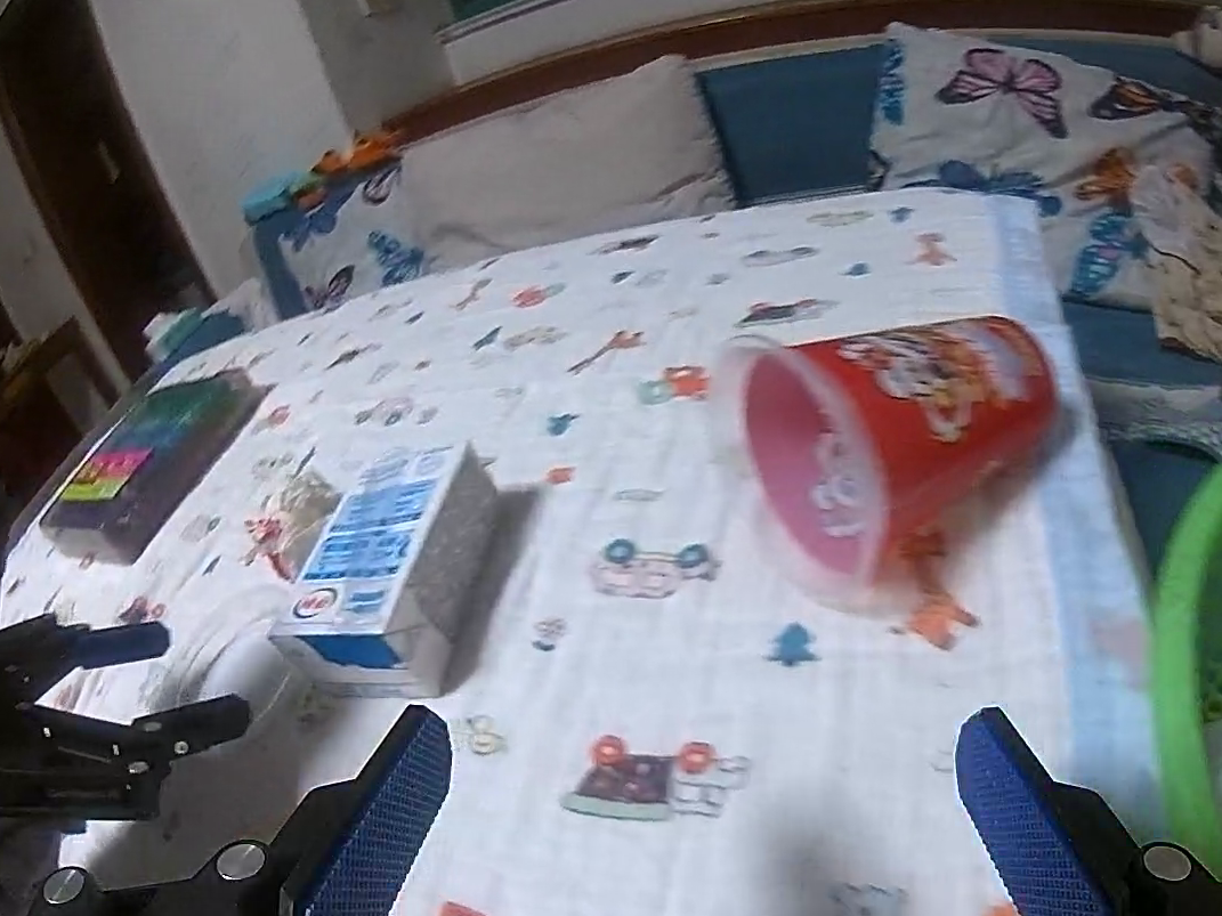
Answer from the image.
Taking x to grow rightward, would the offset dx = x_object - x_centre for the red cup be negative or positive? positive
Of the left or right border of the picture, which does the red cup sit nearer to? right
